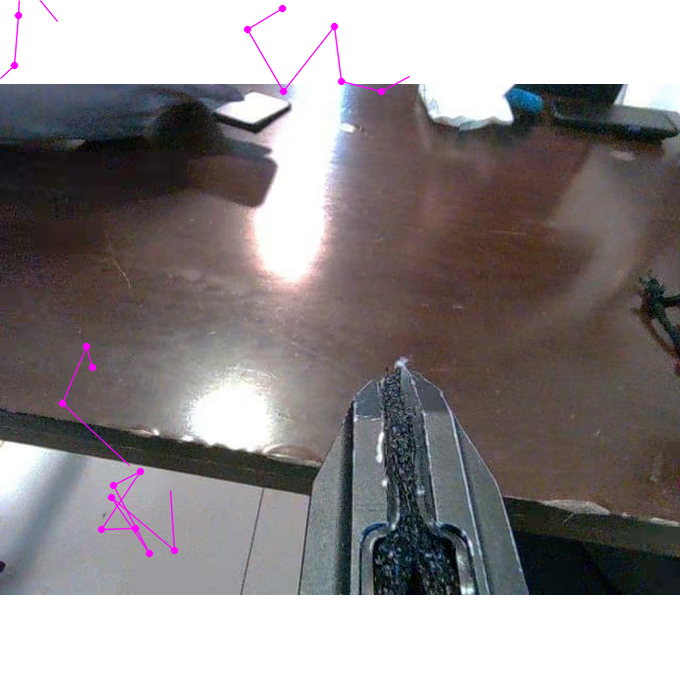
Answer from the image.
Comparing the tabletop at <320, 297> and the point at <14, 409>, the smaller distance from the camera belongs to the point at <14, 409>.
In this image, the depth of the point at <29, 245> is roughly 28.1 cm.
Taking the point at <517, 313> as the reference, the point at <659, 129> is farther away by 27.8 cm.
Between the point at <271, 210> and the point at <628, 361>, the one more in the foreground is the point at <628, 361>.
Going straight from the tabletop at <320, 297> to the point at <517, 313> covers 13.5 cm.
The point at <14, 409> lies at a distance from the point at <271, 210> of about 22.2 cm.
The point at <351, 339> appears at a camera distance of 25.7 cm.
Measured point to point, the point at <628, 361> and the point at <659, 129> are 47.9 cm apart.
